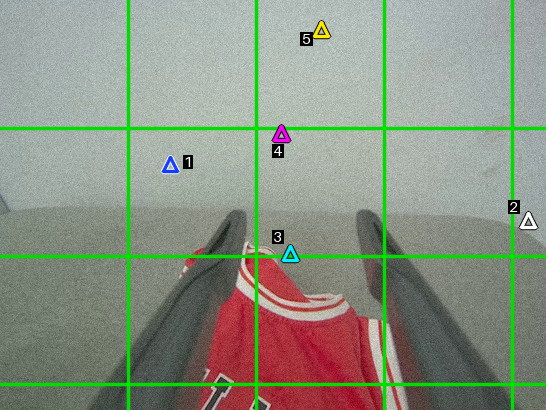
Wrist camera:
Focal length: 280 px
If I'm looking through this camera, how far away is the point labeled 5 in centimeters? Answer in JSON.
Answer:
{"value_cm": 52.4}
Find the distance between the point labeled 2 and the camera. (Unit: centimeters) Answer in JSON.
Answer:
{"value_cm": 61.3}
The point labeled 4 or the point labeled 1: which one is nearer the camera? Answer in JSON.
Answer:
{"value": "point labeled 4"}
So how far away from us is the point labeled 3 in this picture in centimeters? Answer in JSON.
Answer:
{"value_cm": 40.2}
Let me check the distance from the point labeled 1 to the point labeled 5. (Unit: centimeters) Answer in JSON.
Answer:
{"value_cm": 47.5}
